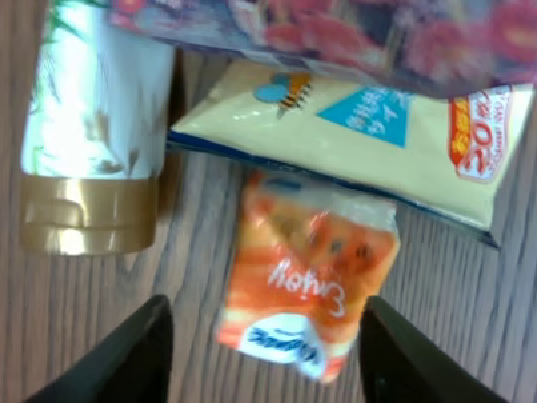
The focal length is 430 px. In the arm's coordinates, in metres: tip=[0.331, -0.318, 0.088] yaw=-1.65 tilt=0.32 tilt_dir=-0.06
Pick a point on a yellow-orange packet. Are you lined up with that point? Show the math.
Yellow-orange packet: pixel (316, 242)
Where the gripper would land: (265, 238)
Gap right in the image ≈ 0.018 m
Gap up in the image ≈ -0.001 m
Image right, in the arm's axes = (cos(yaw), sin(yaw)) = (cos(-1.65), sin(-1.65)) = (-0.079, -0.997)
Image up, in the arm's axes = (-sin(yaw), cos(yaw)) = (0.997, -0.079)
Move = gap right * image right + gap up * image up = 0.018 * (-0.079, -0.997) + (-0.001) * (0.997, -0.079) = (-0.002, -0.018) m
Target = tip + move = (0.331, -0.318) + (-0.002, -0.018) = (0.329, -0.336) m
Distance to move = sqrt((-0.002)^2 + (-0.018)^2) = 0.018 m
Lined up (within 0.02 m)? 0.018 < 0.02, so yes
